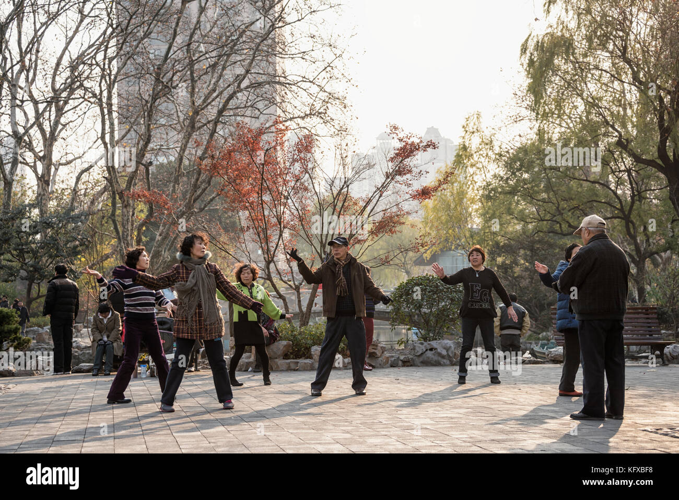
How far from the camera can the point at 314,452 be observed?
507 cm

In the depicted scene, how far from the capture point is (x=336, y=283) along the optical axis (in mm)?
9281

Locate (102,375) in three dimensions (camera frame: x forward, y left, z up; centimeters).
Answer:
(1373, 452, -238)

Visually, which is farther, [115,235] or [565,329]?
[115,235]

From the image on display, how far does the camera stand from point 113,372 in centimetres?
1430

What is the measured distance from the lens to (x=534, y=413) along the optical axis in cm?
732

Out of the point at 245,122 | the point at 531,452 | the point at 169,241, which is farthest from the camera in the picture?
the point at 169,241

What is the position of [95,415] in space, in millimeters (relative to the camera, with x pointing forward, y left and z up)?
(7598, 2565, -1740)

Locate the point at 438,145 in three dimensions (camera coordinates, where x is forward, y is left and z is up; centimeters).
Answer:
(1669, -230, 242)

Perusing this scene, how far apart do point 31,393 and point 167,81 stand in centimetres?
1186

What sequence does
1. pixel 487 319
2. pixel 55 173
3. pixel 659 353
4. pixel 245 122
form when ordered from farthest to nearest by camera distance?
1. pixel 55 173
2. pixel 245 122
3. pixel 659 353
4. pixel 487 319

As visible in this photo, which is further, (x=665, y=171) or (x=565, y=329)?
(x=665, y=171)

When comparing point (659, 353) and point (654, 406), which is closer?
point (654, 406)

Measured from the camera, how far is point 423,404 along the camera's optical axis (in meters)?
8.16

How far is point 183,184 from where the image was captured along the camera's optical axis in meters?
29.5

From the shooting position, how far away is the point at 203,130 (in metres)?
24.7

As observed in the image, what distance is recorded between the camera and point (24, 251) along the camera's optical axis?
77.5 feet

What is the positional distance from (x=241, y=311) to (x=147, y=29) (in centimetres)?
1071

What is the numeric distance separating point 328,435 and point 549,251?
3020cm

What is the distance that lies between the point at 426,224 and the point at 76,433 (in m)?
45.9

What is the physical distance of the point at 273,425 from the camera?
21.4 ft

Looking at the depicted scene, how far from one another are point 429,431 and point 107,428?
2899 millimetres
